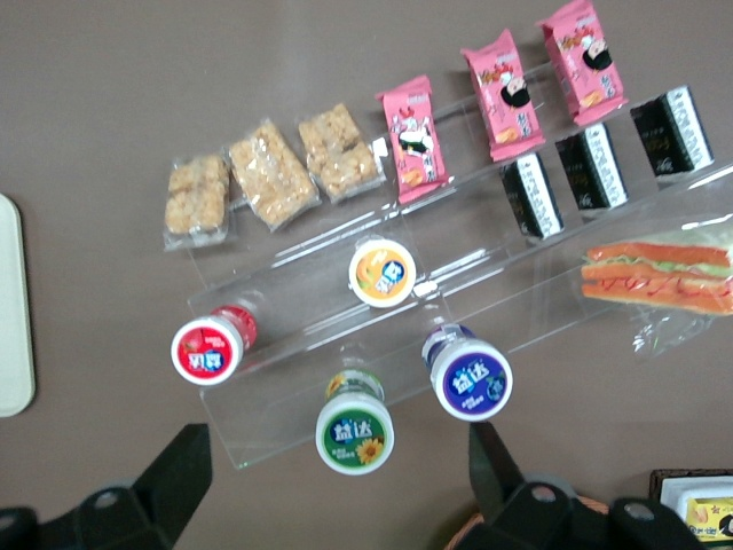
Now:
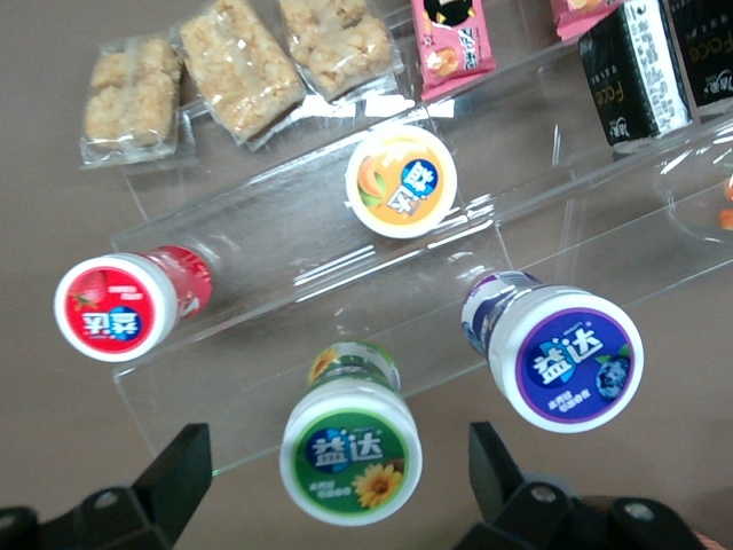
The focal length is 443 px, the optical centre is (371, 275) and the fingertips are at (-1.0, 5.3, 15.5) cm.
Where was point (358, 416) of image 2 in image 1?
[358, 412]
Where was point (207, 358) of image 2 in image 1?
[261, 381]
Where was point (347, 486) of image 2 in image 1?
[353, 451]
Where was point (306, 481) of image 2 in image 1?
[330, 449]
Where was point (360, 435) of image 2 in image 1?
[359, 423]
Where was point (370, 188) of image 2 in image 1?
[363, 278]
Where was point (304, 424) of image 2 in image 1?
[328, 417]
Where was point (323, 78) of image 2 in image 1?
[331, 186]
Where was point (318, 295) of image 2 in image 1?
[331, 341]
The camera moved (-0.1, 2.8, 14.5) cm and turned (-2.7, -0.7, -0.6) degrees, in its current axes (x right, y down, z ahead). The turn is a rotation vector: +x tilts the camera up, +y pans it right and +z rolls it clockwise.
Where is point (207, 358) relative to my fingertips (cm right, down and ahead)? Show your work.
Match in image 1: (261, 381)
Lens distortion: small
With the camera's turn undone = (261, 381) rotated by (2.7, 0.7, 0.6) degrees = (267, 358)
Disparity in x = 267 - 207 = 60 px
Pixels from centre = 267 - 371 = -104 px
Depth = (focal length * move right - pixels from centre * move ahead) / disparity = (443 * (-0.1) - (-104) * 14.5) / 60 = (-44.3 - (-1508)) / 60 = 1463.7 / 60 = 24.4 cm
Right of the camera = (x - centre x) * depth / focal length = (207 - 371) * 24.4 / 443 = -9.0 cm
Down from the camera = (y - centre y) * depth / focal length = (358 - 275) * 24.4 / 443 = 4.6 cm
Offset = (right, down, depth) - fingertips = (-9.0, 4.6, 24.4) - (-1.0, 5.3, 15.5) = (-8.0, -0.7, 8.9) cm
Would closing now pinch that exact spot? no
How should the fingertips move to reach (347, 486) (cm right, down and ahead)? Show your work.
Match in image 1: (353, 451)
Lens distortion: small
With the camera's turn undone = (353, 451) rotated by (2.7, 0.7, 0.6) degrees = (357, 427)
Disparity in y = 427 - 486 = -59 px
Pixels from centre = 427 - 275 = 152 px
Depth = (focal length * move down - pixels from centre * move ahead) / disparity = (443 * 2.8 - 152 * 14.5) / (-59) = (1240.4 - 2204) / (-59) = -963.6 / (-59) = 16.3 cm
Right of the camera = (x - centre x) * depth / focal length = (347 - 371) * 16.3 / 443 = -0.9 cm
Down from the camera = (y - centre y) * depth / focal length = (486 - 275) * 16.3 / 443 = 7.8 cm
Offset = (right, down, depth) - fingertips = (-0.9, 7.8, 16.3) - (-1.0, 5.3, 15.5) = (0.1, 2.5, 0.8) cm
Would closing now pinch that exact spot? no
